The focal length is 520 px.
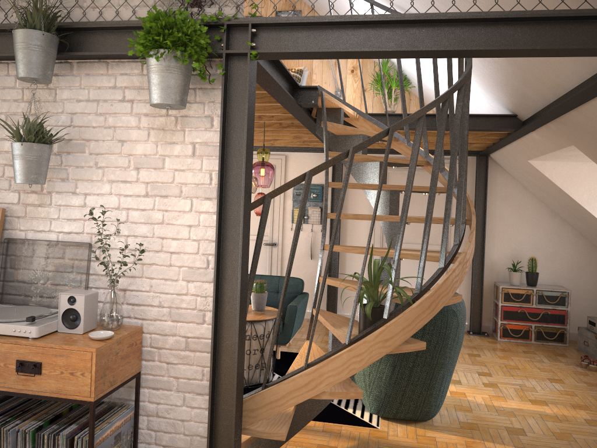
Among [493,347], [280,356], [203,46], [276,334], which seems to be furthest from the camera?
[493,347]

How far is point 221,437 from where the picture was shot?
8.44 feet

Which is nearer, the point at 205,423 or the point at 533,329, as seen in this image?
the point at 205,423

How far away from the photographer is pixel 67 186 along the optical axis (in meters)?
2.78

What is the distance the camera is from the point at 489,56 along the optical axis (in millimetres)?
2415

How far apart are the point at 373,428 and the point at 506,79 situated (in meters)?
2.86

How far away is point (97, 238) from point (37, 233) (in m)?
0.35

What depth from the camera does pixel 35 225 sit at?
111 inches

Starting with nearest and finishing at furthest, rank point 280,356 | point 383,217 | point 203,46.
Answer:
point 203,46, point 383,217, point 280,356

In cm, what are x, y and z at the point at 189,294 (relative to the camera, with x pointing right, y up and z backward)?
(-56, -48, -265)

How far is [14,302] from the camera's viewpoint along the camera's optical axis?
9.15 feet

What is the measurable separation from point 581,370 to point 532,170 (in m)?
2.18

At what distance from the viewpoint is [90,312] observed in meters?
2.51

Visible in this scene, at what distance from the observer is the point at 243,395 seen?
2810 mm

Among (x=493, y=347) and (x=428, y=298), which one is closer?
(x=428, y=298)

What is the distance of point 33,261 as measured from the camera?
2.79 m

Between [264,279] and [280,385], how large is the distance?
3.30 m

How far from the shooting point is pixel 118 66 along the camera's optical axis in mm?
2733

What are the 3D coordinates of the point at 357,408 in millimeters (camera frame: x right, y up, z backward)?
(476, -1657, -4157)

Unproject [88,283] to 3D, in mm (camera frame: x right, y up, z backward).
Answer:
(-1107, -430, -2721)

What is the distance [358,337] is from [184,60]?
1653 mm

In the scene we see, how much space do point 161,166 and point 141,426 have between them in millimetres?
1356

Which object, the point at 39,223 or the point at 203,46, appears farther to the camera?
the point at 39,223
